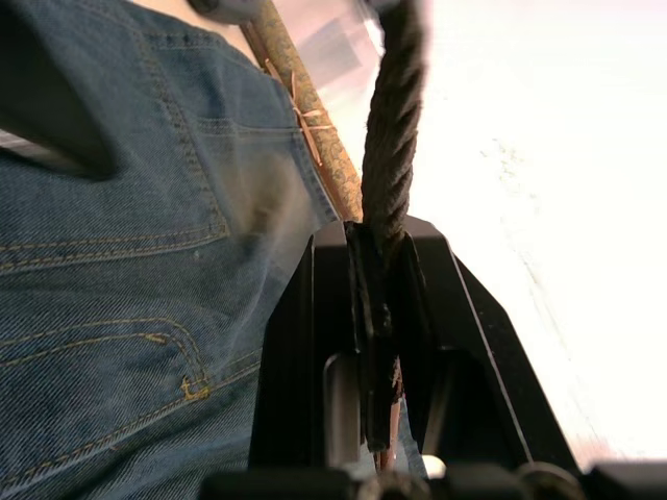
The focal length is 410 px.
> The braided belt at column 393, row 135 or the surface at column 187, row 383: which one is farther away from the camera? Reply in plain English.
The surface at column 187, row 383 is the more distant one.
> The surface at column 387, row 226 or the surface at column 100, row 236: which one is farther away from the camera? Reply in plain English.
The surface at column 100, row 236 is the more distant one.
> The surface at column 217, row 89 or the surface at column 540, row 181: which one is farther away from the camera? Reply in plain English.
The surface at column 540, row 181 is the more distant one.
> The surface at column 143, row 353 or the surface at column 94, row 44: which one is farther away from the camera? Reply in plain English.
The surface at column 94, row 44 is the more distant one.
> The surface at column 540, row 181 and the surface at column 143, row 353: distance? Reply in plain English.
roughly 68.1 cm
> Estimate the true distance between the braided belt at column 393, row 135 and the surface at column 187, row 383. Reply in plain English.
Around 20.0 cm, point to point.
